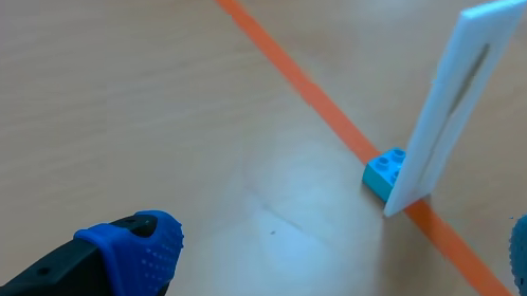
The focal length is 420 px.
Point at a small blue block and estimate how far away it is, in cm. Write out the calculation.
Position in the image: (384, 172)
Edges: (373, 192), (390, 149)
Apparent span = √((390 - 373)² + (192 - 149)²) = 46 px
Real span ≈ 3.5 cm
Depth = focal length × real span / apparent span = 420 × 3.5 / 46 = 32.0 cm
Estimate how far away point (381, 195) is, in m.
0.296
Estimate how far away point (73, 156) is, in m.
0.287
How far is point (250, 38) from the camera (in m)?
0.392
